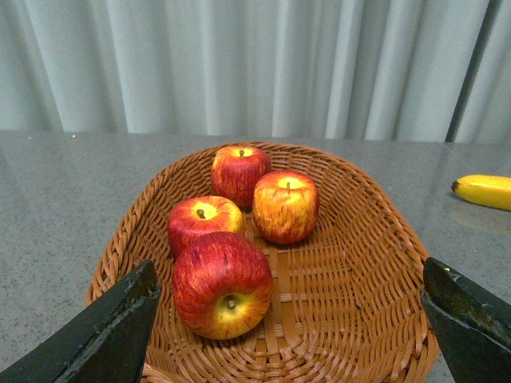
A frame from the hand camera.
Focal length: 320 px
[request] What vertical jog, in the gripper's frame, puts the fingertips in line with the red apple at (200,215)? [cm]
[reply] 7.9 cm down.
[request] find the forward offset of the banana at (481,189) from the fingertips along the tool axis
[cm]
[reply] 28.5 cm.
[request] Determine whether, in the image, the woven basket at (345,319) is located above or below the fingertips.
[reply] Below.
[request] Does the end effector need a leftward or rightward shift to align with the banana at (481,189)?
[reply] Right.
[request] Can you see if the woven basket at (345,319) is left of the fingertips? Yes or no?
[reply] No.
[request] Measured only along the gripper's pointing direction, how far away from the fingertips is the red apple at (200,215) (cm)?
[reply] 14.7 cm.
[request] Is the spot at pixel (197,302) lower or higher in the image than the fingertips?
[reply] Lower.
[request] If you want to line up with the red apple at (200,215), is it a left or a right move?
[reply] Left.
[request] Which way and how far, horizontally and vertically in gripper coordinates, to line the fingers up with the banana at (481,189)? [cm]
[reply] 28.9 cm right; 12.9 cm down.
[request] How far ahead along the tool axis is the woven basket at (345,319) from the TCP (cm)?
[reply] 9.0 cm.
